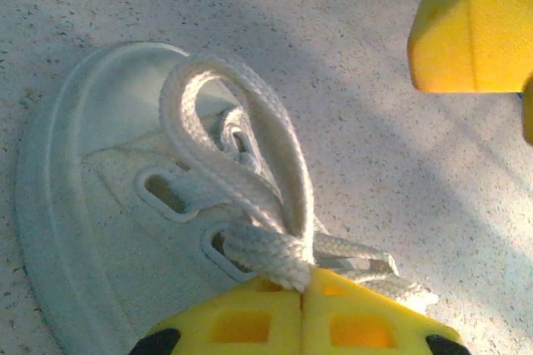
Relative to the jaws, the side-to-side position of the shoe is 4.6 centimetres to the left.
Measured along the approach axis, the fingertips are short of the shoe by 4.1 centimetres.
